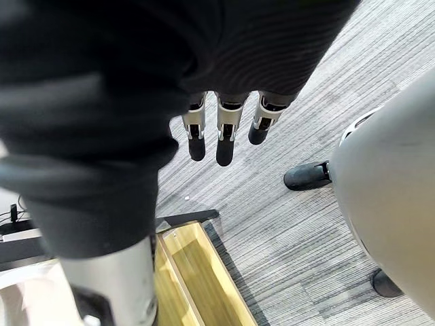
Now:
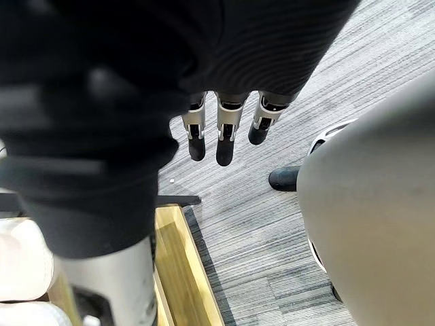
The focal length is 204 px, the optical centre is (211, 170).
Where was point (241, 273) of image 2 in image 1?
[273, 282]
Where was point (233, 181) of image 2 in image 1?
[248, 189]
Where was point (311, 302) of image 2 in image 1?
[352, 302]
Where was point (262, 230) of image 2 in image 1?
[286, 234]
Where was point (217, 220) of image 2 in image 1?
[238, 230]
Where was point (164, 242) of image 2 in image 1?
[189, 261]
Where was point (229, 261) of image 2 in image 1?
[258, 271]
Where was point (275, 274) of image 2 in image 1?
[309, 278]
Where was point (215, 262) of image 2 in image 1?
[243, 274]
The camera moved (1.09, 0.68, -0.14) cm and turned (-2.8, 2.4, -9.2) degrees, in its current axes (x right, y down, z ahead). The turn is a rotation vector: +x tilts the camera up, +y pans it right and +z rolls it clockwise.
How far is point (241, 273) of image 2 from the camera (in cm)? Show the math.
Match in image 1: (273, 282)
Lens distortion: small
Without the rotation = (273, 282) rotated by (2.8, -2.4, 9.2) degrees = (245, 276)
Shift in x = 245 - 241 = 4 px, too small to triangulate
Estimated depth ~ 58.2 cm
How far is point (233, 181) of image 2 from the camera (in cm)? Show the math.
Match in image 1: (248, 189)
Lens distortion: small
Without the rotation = (248, 189) rotated by (2.8, -2.4, 9.2) degrees = (236, 184)
Shift in x = 236 - 233 = 3 px, too small to triangulate
Estimated depth ~ 61.5 cm
